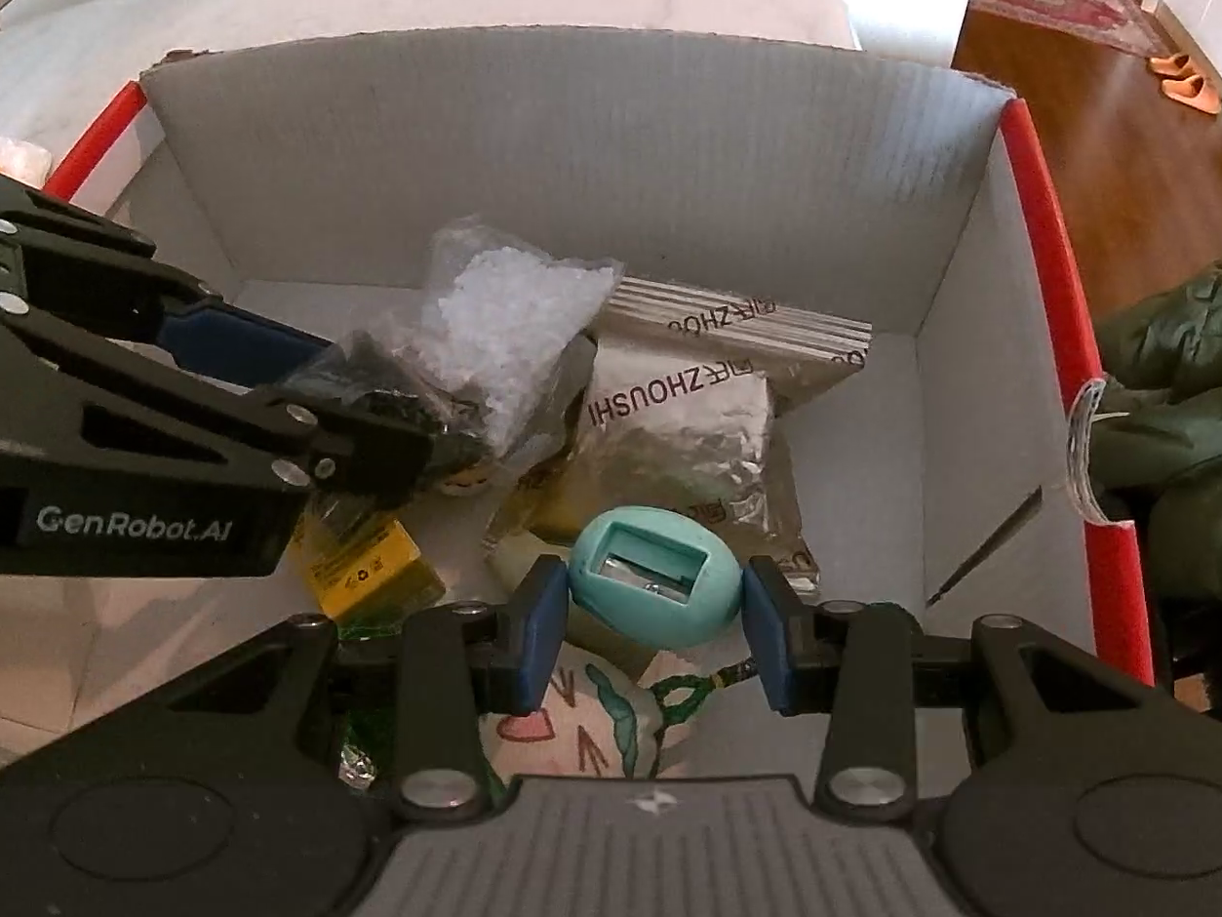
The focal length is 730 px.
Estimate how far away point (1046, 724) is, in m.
0.060
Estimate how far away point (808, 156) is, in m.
0.195
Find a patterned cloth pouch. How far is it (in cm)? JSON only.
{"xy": [599, 715], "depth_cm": 15.3}
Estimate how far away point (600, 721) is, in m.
0.153
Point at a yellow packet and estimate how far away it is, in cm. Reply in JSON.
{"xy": [365, 564], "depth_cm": 17.8}
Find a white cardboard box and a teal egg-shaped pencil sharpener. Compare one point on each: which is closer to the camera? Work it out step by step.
White cardboard box: at (565, 139), depth ≈ 20.3 cm
Teal egg-shaped pencil sharpener: at (657, 578), depth ≈ 14.3 cm
Comparison: 14.3 < 20.3
Closer: teal egg-shaped pencil sharpener
